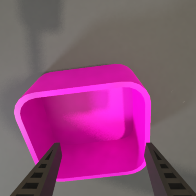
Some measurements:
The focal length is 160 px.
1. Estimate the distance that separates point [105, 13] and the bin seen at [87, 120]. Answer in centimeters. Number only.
14.9
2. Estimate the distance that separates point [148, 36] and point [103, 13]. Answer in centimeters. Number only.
6.2
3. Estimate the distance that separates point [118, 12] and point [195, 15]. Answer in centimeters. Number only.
9.1
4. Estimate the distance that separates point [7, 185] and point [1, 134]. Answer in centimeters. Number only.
13.1
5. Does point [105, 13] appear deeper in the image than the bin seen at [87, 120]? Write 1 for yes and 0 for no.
0
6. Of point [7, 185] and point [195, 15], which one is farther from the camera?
point [7, 185]
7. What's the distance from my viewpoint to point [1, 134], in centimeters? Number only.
25.5
